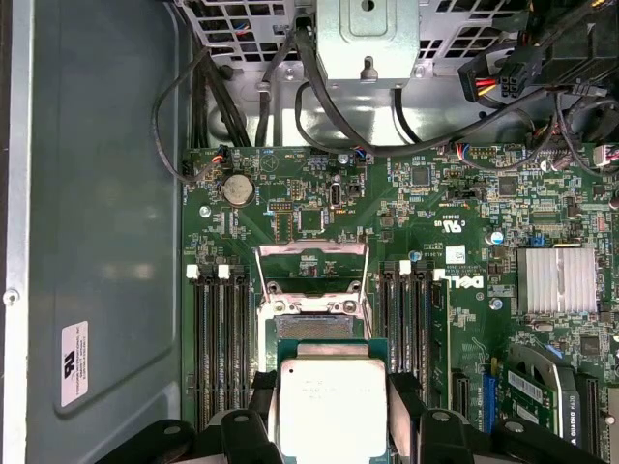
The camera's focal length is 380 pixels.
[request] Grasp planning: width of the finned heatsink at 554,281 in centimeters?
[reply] 4.6 centimeters.
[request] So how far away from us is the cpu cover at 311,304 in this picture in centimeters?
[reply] 25.0 centimeters.
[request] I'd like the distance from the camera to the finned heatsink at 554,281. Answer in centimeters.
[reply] 24.2 centimeters.
